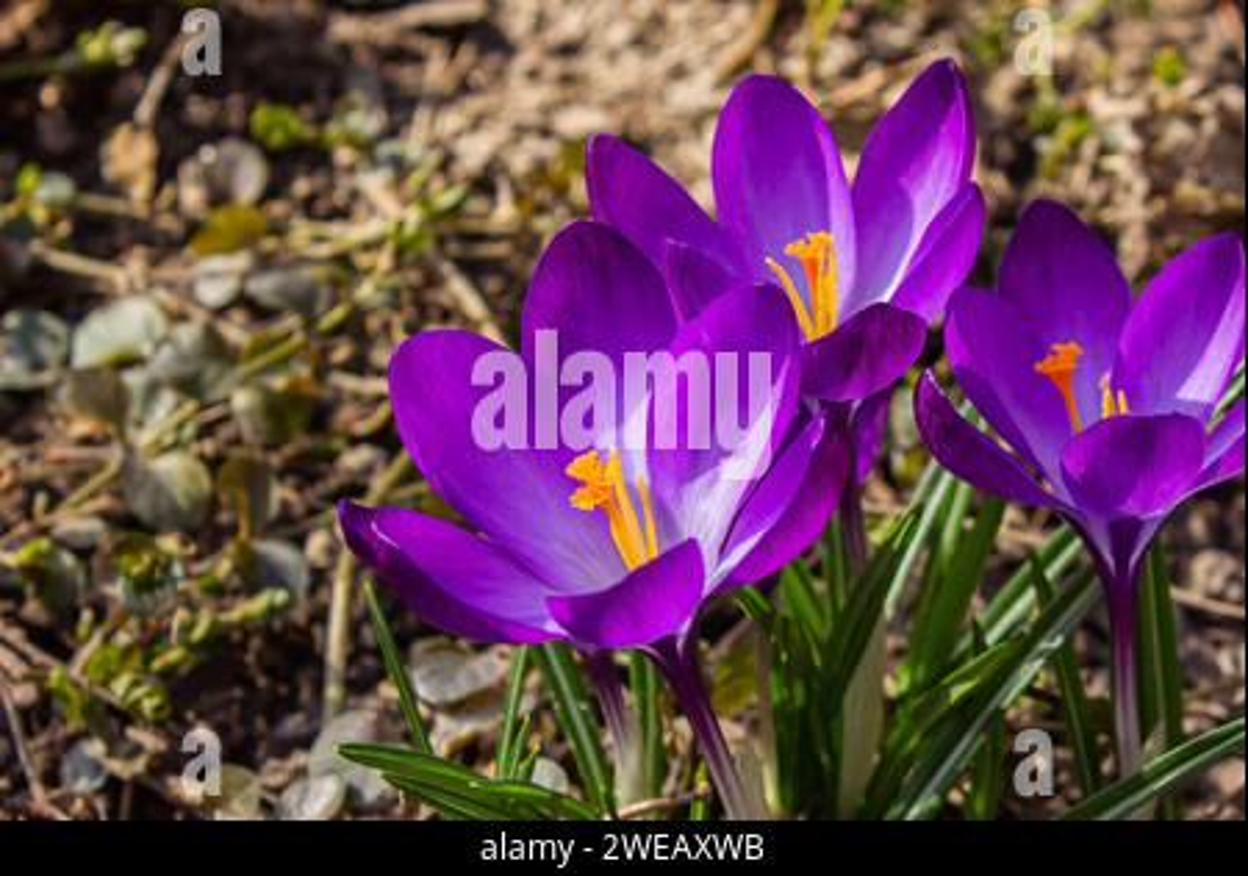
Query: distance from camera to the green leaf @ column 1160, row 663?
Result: 37.4 cm.
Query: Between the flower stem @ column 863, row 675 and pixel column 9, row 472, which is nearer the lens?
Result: The flower stem @ column 863, row 675.
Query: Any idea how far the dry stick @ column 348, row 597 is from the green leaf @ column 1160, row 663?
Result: 13.1 cm.
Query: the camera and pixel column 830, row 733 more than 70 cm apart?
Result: No.
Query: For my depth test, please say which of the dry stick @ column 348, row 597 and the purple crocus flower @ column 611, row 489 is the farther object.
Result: The dry stick.
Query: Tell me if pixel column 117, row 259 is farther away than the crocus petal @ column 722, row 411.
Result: Yes.
